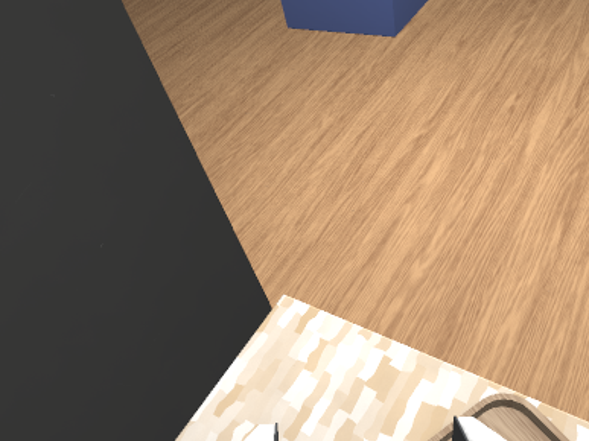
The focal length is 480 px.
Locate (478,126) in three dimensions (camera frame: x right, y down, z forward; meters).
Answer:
(0.605, -0.302, 1.554)

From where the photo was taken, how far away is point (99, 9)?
0.959 ft

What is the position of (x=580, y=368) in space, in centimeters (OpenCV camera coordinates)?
(59.2, 30.6, 94.4)

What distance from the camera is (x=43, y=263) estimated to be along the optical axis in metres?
0.302

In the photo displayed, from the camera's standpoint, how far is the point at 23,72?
0.268 m

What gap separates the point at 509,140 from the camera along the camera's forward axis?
4.835ft

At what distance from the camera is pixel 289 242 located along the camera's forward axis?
139.7cm

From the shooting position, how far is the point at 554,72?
1.660 m

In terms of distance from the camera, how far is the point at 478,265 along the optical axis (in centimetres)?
118.2

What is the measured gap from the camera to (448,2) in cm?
221.2

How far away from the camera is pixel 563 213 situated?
4.029 feet

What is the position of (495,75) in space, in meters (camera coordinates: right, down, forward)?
(0.732, -0.521, 1.731)
